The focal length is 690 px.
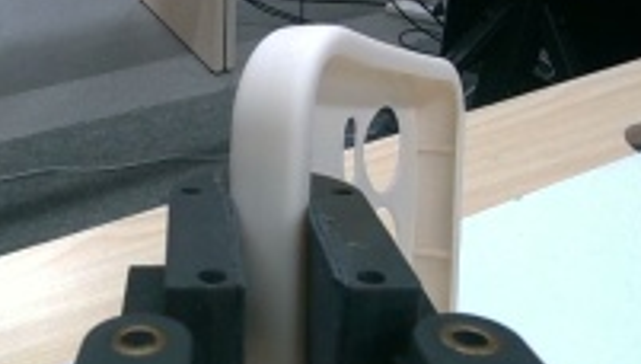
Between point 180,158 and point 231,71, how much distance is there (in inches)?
15.89

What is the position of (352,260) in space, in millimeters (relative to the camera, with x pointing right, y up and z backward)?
(3, -9, -84)

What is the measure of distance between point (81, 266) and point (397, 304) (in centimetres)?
29.6

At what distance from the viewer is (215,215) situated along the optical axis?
0.094 m

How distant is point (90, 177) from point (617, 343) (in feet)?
4.334

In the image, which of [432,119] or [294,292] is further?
[432,119]

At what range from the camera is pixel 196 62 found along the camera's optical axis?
1900 millimetres

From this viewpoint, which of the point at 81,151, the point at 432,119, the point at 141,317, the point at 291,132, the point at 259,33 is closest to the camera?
the point at 141,317

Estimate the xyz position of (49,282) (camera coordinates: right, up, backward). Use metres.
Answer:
(-0.136, -0.051, -0.331)

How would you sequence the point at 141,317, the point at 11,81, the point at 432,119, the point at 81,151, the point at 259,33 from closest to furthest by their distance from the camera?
the point at 141,317, the point at 432,119, the point at 81,151, the point at 11,81, the point at 259,33

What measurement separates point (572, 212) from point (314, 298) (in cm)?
31.3

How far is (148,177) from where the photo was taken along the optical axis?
1.488 m

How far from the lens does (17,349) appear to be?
0.298m

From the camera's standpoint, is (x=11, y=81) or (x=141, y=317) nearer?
(x=141, y=317)

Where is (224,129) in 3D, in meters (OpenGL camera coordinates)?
(-0.235, 0.127, -1.660)

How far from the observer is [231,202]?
9.8 centimetres

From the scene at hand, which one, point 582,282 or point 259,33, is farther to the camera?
point 259,33

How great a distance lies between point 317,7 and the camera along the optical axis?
206.8 cm

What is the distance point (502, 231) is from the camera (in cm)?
36.1

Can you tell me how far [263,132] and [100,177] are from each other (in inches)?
57.39

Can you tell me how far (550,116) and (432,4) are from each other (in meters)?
1.602

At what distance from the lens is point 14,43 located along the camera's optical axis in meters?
1.925

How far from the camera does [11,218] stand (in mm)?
1344
